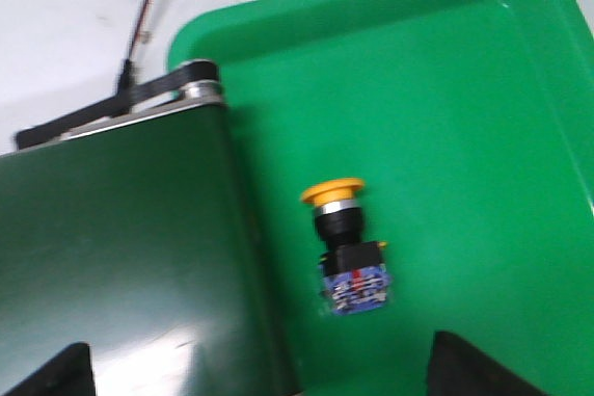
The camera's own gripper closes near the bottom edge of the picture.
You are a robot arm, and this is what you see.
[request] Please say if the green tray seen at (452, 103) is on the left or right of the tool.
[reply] Right!
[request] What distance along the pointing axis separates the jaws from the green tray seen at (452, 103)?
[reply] The green tray seen at (452, 103) is 25.2 cm ahead.
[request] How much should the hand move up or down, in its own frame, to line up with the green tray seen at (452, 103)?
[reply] The up/down move of the end effector in its own frame that lines it up with the green tray seen at (452, 103) is 3.4 cm up.
